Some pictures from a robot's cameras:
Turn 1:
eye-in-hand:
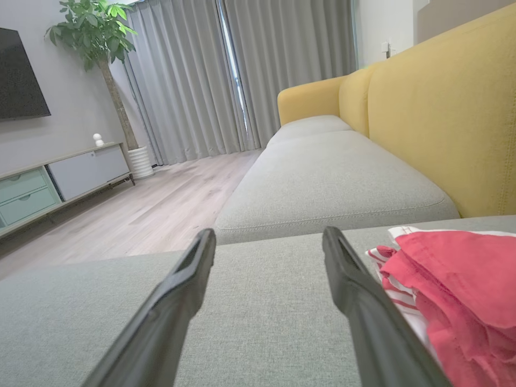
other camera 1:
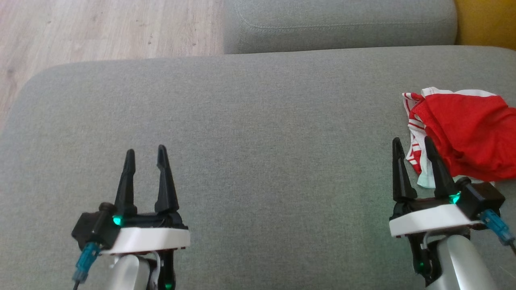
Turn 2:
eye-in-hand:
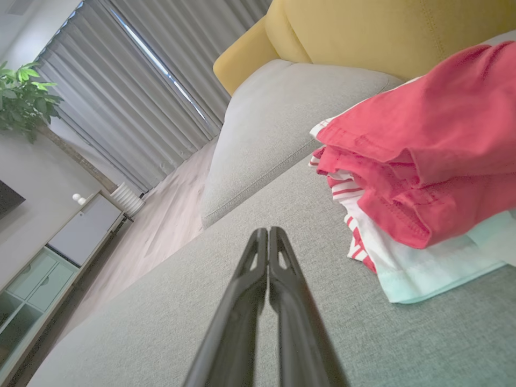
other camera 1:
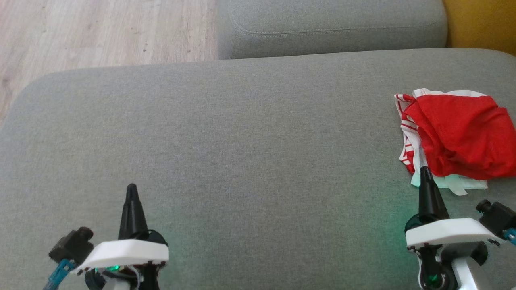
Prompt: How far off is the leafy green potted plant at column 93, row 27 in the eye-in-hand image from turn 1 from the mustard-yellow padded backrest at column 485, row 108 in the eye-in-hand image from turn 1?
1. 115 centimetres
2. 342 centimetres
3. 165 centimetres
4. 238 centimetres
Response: 2. 342 centimetres

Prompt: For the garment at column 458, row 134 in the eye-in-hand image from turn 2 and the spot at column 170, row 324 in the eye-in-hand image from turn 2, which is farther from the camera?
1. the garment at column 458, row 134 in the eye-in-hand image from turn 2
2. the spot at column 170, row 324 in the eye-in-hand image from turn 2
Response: 2. the spot at column 170, row 324 in the eye-in-hand image from turn 2

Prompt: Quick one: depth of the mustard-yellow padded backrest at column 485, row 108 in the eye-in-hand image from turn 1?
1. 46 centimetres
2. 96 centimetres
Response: 1. 46 centimetres

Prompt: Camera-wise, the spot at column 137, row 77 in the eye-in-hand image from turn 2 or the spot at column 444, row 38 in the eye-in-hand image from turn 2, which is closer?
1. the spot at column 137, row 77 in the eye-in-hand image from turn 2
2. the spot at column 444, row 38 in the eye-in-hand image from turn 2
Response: 2. the spot at column 444, row 38 in the eye-in-hand image from turn 2

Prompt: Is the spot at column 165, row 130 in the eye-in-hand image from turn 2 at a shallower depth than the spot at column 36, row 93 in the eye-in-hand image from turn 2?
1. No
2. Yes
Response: 1. No

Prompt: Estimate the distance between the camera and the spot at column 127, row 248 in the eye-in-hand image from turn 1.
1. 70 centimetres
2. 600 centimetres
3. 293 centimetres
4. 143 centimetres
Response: 4. 143 centimetres

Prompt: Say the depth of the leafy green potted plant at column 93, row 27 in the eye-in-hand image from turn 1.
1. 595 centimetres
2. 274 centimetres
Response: 2. 274 centimetres

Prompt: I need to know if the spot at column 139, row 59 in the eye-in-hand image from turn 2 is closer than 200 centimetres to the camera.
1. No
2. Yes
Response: 1. No

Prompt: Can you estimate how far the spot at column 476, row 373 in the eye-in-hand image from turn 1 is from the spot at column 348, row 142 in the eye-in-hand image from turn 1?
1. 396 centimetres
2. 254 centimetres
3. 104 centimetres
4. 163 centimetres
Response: 3. 104 centimetres

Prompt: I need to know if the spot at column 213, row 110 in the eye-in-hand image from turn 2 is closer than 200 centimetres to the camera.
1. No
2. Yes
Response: 1. No

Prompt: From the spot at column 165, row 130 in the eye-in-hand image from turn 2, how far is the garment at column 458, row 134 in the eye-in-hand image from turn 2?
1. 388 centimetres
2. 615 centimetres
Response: 1. 388 centimetres

